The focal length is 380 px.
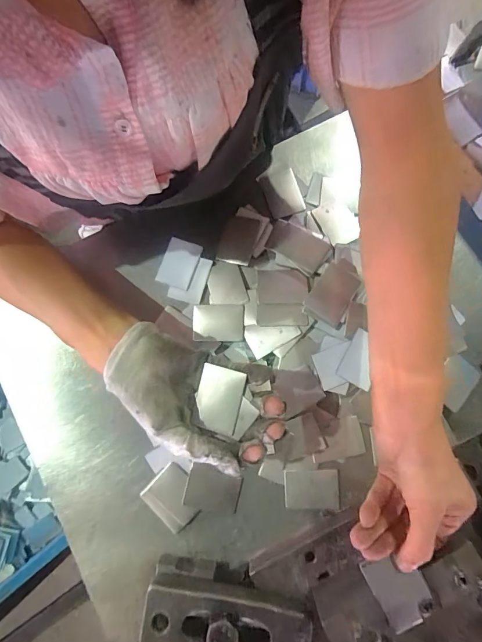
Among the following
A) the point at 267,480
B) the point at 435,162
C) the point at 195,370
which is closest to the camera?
the point at 435,162

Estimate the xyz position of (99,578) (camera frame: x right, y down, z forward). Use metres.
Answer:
(-0.125, 0.228, 0.336)

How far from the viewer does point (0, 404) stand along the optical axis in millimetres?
610

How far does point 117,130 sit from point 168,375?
0.539 ft

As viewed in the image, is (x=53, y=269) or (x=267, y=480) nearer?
(x=53, y=269)

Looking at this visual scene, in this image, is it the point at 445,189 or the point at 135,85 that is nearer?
the point at 135,85

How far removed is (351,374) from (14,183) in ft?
1.017

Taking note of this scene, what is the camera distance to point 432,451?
240 millimetres

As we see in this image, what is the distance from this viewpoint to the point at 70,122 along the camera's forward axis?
0.707 feet

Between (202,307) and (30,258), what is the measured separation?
0.150 meters

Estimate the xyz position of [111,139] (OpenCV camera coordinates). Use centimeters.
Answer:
(-7.8, -10.9, 22.9)

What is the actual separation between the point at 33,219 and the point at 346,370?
297mm

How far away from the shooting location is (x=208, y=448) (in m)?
0.259

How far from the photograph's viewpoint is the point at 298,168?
1.303ft

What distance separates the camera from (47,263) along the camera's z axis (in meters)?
0.310

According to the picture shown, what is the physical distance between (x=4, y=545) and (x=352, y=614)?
0.528m

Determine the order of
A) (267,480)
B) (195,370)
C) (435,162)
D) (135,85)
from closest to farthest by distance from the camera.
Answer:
(135,85) < (435,162) < (195,370) < (267,480)

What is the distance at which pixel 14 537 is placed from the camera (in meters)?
0.562

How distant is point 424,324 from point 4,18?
0.272 meters

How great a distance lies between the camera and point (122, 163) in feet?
0.764

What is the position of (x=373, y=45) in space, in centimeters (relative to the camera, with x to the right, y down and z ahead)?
(7.0, -14.7, 20.2)

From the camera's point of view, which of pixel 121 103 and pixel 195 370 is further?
pixel 195 370

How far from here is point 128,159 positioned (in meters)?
0.233
